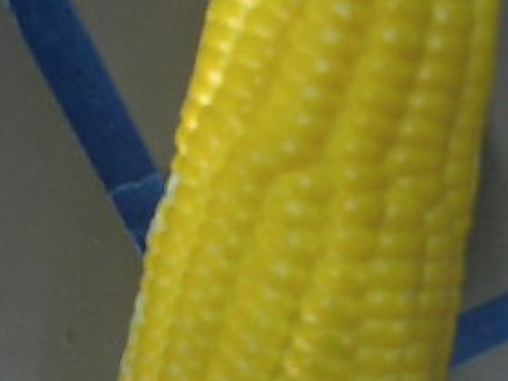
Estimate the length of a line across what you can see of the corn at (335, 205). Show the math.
Physical size: about 4.4 cm
Endpoints: (170, 172), (468, 232)
Apparent size = sqrt((468 - 170)^2 + (232 - 172)^2) = 304 px
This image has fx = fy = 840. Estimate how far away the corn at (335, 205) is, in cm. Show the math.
Distance from the camera = focal length * physical size / apparent size = 840 * 4.4 / 304 = 12.2 cm
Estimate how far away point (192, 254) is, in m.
0.122
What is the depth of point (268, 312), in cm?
11.7
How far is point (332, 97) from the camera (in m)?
0.112
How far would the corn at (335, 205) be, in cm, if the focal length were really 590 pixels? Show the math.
Distance from the camera = focal length * physical size / apparent size = 590 * 4.4 / 304 = 8.5 cm
